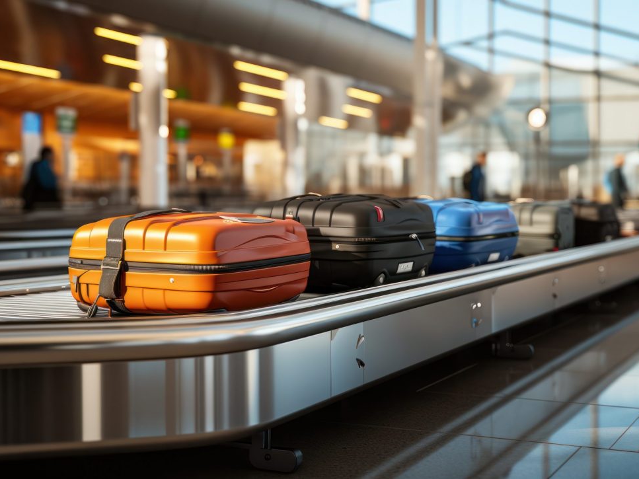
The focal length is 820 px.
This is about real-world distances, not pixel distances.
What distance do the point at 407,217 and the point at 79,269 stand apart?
1487 mm

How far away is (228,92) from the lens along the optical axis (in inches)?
695

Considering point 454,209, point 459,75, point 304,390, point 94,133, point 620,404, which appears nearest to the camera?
point 304,390

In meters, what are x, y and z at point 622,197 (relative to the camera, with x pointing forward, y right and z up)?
(14.76, 5.50, 0.77)

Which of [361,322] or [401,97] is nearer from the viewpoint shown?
[361,322]

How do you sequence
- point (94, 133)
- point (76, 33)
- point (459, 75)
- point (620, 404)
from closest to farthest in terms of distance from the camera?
point (620, 404)
point (76, 33)
point (459, 75)
point (94, 133)

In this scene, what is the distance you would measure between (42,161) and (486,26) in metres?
20.7

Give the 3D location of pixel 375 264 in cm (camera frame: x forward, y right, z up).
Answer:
(348, 24, -11)

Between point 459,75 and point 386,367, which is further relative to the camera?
point 459,75

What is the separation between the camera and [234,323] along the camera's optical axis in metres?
2.48

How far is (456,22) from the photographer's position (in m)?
28.1

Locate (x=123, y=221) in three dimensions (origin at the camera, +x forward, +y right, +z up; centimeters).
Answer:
(279, -66, 6)

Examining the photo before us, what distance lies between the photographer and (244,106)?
20.4 meters

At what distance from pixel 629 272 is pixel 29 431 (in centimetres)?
570

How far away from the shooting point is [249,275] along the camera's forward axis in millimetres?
2762

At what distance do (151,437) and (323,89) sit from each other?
606 inches

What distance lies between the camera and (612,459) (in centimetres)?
280

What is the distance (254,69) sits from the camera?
1485 cm

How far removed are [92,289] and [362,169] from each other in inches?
1046

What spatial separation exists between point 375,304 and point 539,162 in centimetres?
2812

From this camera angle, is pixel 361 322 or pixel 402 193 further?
pixel 402 193

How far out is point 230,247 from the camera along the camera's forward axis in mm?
2696

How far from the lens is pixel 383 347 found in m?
3.12
